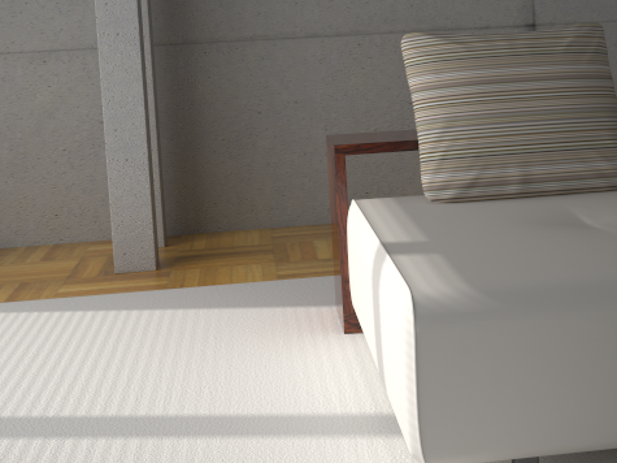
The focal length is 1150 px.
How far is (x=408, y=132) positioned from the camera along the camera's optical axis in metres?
4.58

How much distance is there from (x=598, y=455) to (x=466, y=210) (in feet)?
3.50

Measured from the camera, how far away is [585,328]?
277 centimetres

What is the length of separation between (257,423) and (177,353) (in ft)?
2.88

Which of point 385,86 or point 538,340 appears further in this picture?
point 385,86

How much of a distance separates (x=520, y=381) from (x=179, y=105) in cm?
414

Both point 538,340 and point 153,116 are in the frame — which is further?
point 153,116

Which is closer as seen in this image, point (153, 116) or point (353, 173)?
point (153, 116)

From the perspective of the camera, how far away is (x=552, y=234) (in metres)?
3.34

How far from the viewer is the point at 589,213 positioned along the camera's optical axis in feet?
12.0

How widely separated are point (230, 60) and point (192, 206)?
2.83 feet

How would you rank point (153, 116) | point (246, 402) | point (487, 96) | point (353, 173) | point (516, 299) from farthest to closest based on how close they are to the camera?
1. point (353, 173)
2. point (153, 116)
3. point (487, 96)
4. point (246, 402)
5. point (516, 299)

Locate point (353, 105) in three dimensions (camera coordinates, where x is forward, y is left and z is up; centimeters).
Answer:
(664, -26, 73)

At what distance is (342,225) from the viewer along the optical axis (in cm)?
432

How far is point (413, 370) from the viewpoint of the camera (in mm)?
2766

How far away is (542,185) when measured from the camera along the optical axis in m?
3.99

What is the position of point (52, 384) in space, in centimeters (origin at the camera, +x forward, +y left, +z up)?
(405, 86, -51)

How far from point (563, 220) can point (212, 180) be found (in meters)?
3.36

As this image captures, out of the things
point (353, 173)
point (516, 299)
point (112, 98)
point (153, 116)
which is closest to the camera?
point (516, 299)

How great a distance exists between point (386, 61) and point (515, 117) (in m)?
2.66

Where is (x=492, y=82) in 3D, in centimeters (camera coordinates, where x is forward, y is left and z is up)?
(407, -66, 53)

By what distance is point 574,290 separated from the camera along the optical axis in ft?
9.11

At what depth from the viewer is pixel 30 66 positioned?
6.50 meters
